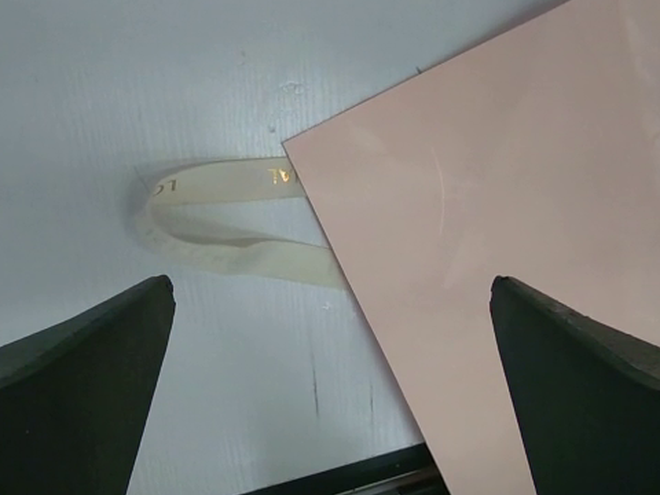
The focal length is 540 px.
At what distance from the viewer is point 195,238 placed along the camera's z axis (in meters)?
0.313

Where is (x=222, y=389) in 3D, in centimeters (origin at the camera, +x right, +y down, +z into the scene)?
(-6.9, 9.0, 34.7)

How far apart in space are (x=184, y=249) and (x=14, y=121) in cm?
10.9

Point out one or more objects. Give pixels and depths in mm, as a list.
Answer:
- ribbon (216, 249): 315 mm

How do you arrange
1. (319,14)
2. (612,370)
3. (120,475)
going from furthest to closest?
(319,14)
(120,475)
(612,370)

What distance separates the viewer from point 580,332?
3.95 inches

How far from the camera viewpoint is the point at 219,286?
33.0 cm

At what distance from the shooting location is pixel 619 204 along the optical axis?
0.415 m

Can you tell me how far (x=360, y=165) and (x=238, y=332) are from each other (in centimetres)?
13.0

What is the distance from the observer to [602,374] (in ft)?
0.287

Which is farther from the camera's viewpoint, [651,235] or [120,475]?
[651,235]

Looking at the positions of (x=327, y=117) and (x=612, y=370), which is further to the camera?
(x=327, y=117)

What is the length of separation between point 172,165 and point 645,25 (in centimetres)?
35.0

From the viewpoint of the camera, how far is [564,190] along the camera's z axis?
39.4cm

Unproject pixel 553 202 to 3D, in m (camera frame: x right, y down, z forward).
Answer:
(0.164, -0.033, 0.393)

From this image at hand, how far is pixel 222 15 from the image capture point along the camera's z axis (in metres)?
0.294

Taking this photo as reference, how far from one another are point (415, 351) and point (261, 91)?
0.206 meters

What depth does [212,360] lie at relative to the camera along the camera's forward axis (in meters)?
0.340
